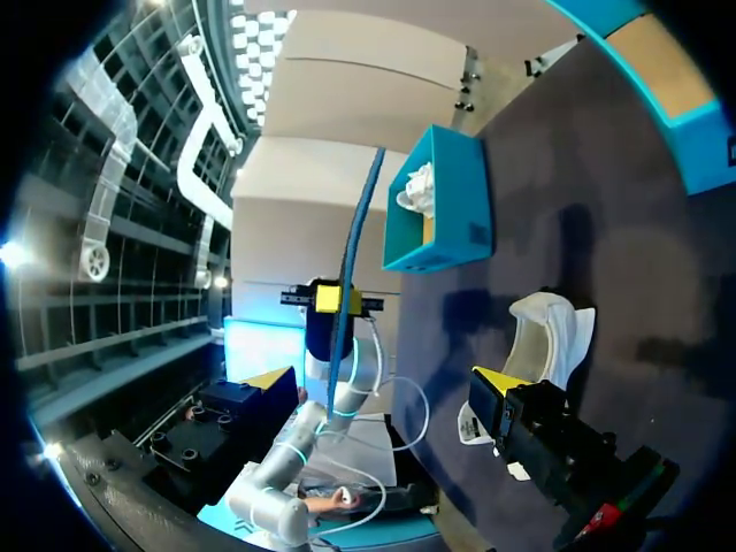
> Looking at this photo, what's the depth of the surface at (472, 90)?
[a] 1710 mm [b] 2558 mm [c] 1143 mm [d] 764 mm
a
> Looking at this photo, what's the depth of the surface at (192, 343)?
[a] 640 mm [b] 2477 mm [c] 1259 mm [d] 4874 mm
d
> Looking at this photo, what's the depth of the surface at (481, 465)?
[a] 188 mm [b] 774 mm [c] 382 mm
c
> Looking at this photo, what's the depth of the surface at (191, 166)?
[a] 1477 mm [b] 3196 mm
b
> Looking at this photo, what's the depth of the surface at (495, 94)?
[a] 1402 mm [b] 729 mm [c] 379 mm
a
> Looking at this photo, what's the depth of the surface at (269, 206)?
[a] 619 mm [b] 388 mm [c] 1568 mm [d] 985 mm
c
